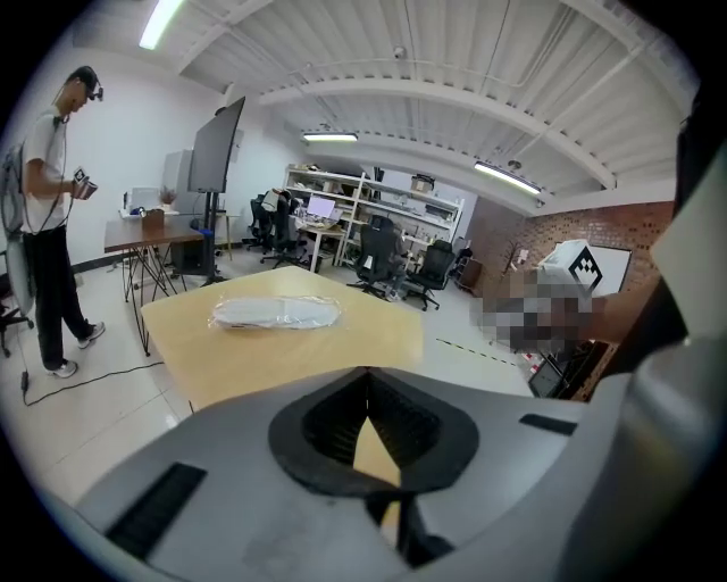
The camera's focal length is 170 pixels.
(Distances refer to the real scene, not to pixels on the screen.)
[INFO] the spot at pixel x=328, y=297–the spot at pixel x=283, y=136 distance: 426 cm
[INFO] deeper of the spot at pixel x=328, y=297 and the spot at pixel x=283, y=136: The spot at pixel x=283, y=136
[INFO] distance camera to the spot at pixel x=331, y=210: 301 cm
